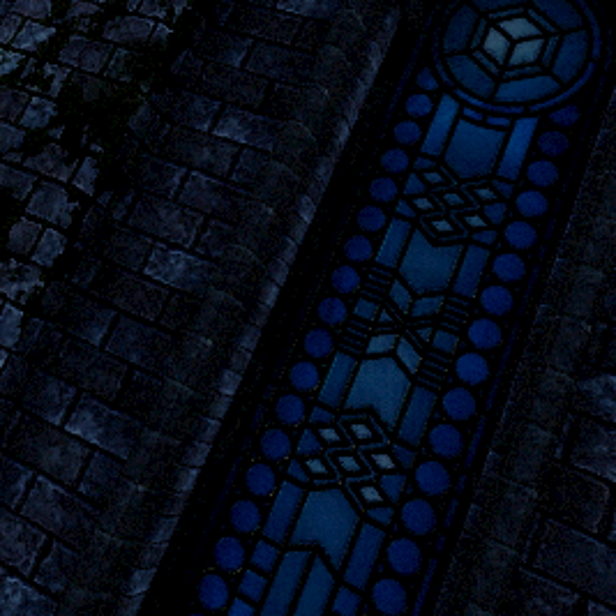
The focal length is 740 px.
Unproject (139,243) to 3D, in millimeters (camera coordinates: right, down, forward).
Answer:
(-803, -315, 3415)

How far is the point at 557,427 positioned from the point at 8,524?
2.23 meters

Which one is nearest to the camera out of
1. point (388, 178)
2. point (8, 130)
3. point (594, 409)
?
point (594, 409)

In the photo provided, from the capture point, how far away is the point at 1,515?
3246mm

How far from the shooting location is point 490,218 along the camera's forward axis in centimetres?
364

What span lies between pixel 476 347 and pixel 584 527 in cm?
88

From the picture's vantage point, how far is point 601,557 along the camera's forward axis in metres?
2.88

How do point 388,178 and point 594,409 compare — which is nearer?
point 594,409

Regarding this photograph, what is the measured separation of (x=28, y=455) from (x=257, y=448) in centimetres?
102

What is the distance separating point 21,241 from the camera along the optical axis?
3.20 m

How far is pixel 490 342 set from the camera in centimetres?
352

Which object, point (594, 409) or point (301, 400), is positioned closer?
point (594, 409)

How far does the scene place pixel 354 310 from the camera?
12.0ft

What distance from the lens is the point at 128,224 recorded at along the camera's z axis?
3.45 meters

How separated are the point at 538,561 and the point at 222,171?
6.52 ft

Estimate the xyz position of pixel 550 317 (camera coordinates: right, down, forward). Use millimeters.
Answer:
(875, 4, 2901)

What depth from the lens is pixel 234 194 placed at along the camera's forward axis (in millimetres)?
3389

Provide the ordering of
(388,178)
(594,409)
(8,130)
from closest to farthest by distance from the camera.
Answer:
(594,409), (8,130), (388,178)

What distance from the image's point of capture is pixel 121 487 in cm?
291

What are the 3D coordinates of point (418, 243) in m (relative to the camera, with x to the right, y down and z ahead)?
(0.52, -0.34, 3.67)

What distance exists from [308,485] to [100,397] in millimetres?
1004

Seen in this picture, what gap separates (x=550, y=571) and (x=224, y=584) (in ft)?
4.51
